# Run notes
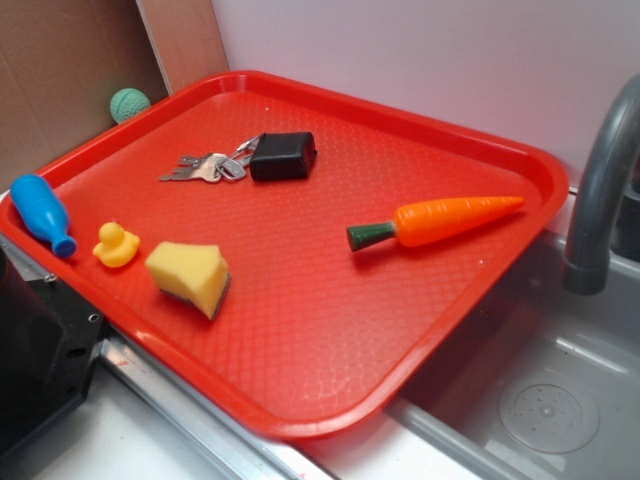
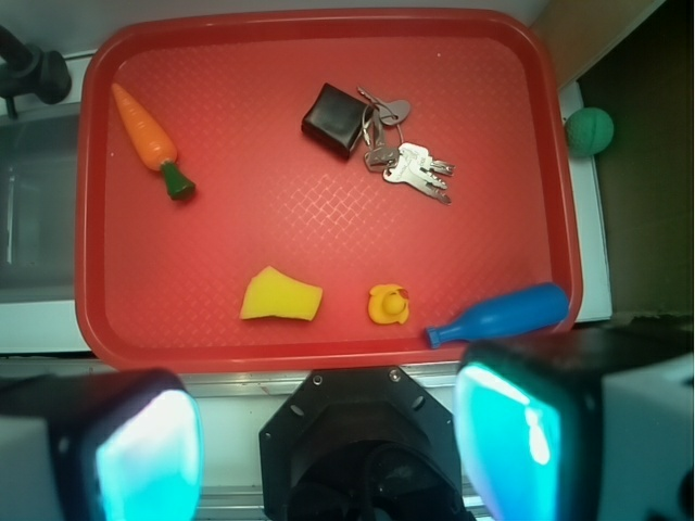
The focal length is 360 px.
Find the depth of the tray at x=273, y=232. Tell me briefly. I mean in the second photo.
Maybe 30.5 centimeters.

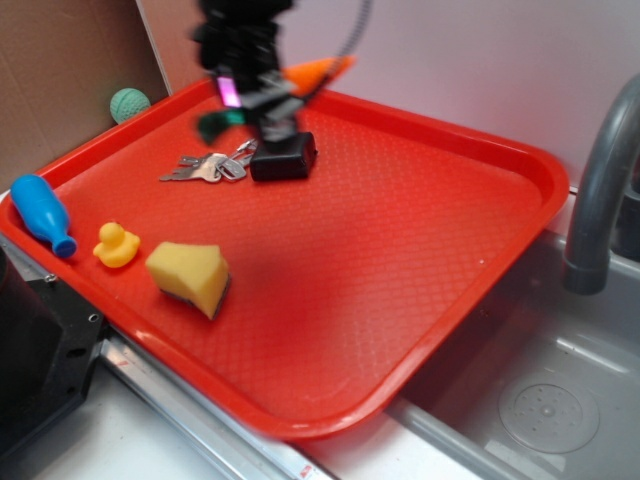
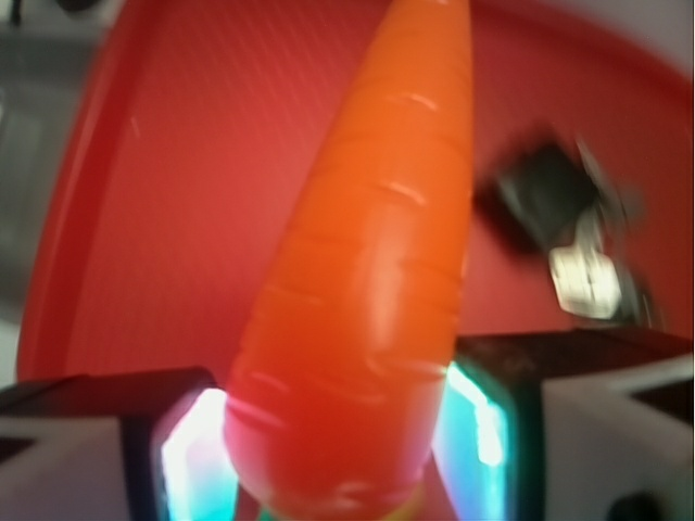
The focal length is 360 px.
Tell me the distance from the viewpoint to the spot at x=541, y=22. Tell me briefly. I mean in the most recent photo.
It's 17.6 centimeters away.

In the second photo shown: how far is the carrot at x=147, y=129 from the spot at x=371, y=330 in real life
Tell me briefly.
I'd say 25.6 centimeters.

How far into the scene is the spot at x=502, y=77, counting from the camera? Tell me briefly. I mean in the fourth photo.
Approximately 17.8 centimeters.

